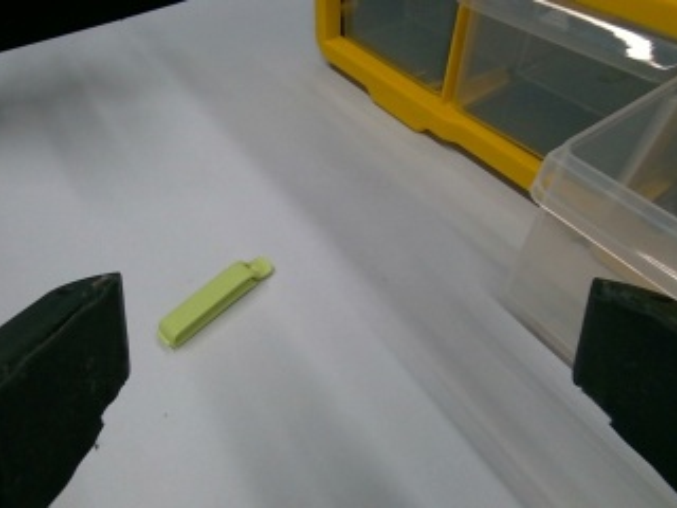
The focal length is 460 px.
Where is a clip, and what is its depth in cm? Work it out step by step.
Position in the image: (214, 303)
Endpoints: (160, 340), (263, 259)
Apparent size = √((263 - 160)² + (340 - 259)²) = 131 px
Physical size ≈ 6.8 cm
Distance from the camera = focal length × physical size / apparent size = 460 × 6.8 / 131 = 23.9 cm
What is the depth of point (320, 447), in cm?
19.1
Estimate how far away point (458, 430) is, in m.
0.192
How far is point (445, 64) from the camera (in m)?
0.288
